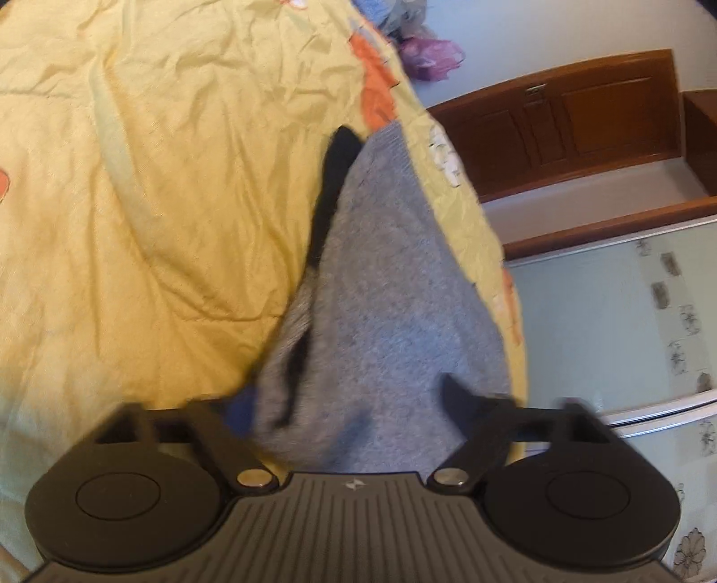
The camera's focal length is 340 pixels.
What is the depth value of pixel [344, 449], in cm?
16.9 centimetres
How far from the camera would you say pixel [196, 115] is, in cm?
13.1 centimetres
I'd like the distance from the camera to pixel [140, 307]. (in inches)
4.1 inches
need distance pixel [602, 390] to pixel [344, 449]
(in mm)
1133 millimetres
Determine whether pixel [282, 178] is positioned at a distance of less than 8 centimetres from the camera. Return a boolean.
False
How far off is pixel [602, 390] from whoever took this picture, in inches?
34.7 inches
